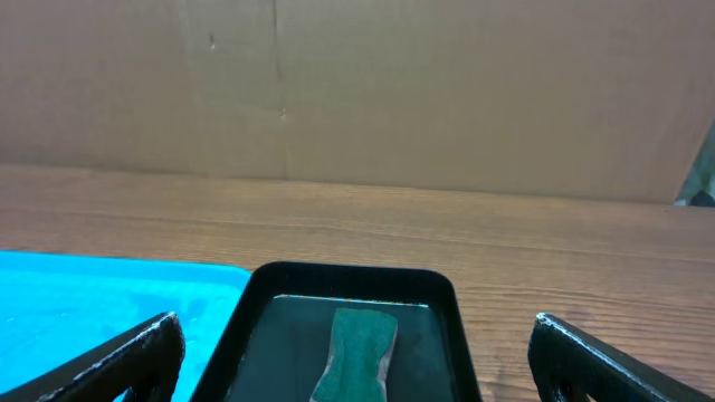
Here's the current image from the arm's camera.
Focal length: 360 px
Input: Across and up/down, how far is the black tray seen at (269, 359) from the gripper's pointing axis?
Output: left: 71 mm / down: 173 mm
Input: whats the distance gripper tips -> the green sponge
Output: 182 mm
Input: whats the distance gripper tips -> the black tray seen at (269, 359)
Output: 236 mm
